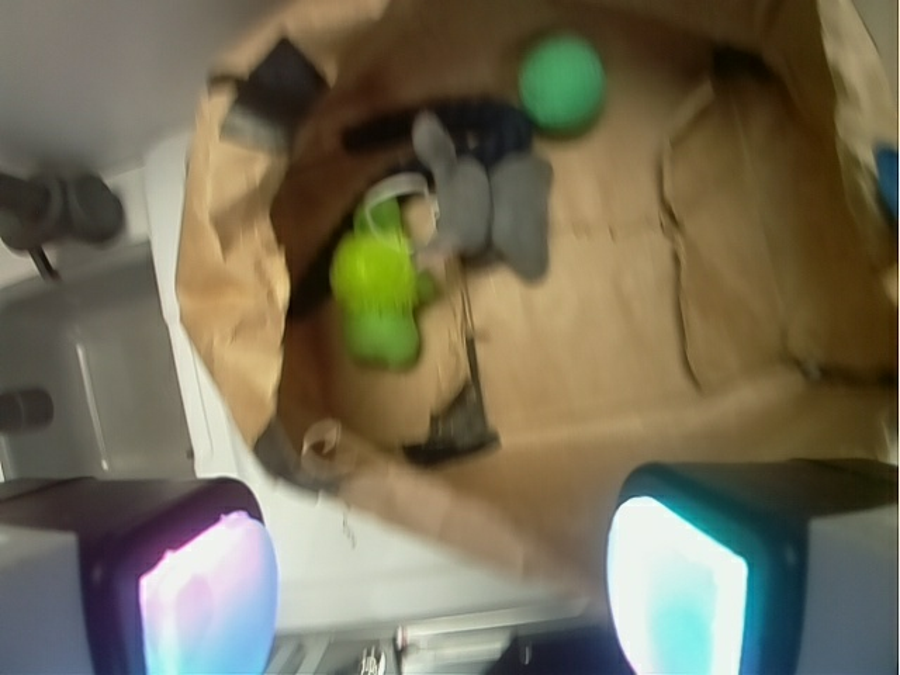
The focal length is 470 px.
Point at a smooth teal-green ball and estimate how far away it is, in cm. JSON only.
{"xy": [563, 85], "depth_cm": 21.0}
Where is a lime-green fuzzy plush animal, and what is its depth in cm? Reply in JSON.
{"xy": [376, 290], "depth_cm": 20.0}
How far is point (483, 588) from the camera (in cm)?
23.5
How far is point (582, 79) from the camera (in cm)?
20.9
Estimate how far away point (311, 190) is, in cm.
22.9
